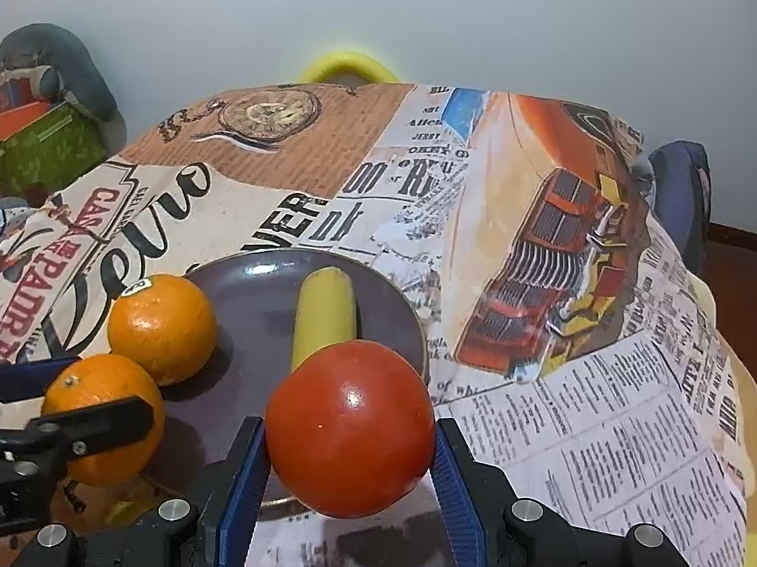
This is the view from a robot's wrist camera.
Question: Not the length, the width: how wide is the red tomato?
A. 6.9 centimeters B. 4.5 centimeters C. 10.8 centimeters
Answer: B

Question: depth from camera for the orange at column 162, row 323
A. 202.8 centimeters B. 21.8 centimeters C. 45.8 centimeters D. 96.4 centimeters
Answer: B

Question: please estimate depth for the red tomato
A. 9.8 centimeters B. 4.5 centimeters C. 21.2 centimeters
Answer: A

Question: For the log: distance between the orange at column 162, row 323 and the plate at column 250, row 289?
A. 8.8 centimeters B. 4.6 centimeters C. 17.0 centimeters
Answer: A

